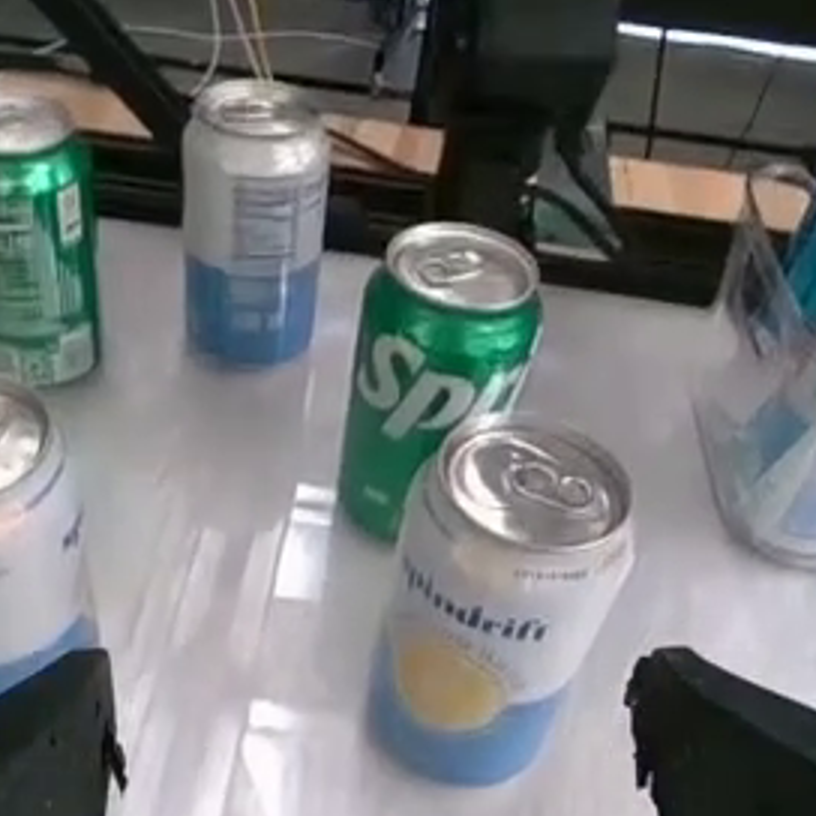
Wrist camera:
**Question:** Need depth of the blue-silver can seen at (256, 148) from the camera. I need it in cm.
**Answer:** Roughly 40.7 centimetres from the viewpoint.

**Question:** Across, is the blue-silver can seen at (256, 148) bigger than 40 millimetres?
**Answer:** Yes.

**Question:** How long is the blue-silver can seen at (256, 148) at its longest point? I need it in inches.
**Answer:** close to 4.9 inches

